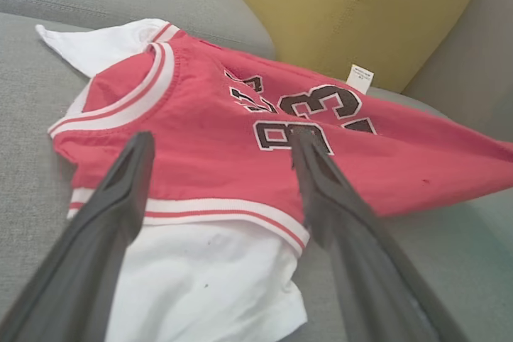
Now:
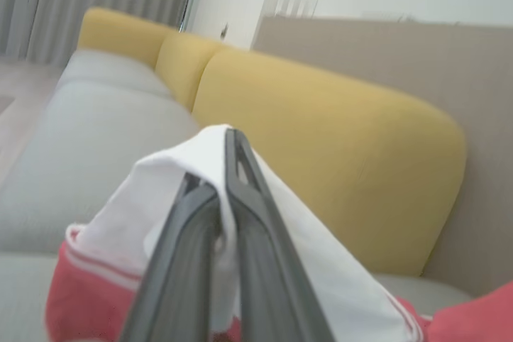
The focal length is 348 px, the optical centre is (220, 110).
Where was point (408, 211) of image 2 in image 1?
[404, 27]
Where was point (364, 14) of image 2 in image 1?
out of view
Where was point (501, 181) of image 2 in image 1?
[505, 7]
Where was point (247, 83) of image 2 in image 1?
out of view
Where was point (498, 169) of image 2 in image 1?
out of view
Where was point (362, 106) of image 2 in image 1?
out of view
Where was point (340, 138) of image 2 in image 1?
out of view
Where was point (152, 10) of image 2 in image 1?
out of view
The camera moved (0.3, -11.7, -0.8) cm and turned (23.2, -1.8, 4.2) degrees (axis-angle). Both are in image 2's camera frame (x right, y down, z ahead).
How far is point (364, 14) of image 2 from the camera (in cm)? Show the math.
In image 1: out of view, so can't triangulate
Estimated depth ≈ 155.2 cm
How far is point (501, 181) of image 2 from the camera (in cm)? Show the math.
In image 1: (505, 7)
Lens distortion: too large to triangulate
Estimated depth ≈ 70.2 cm
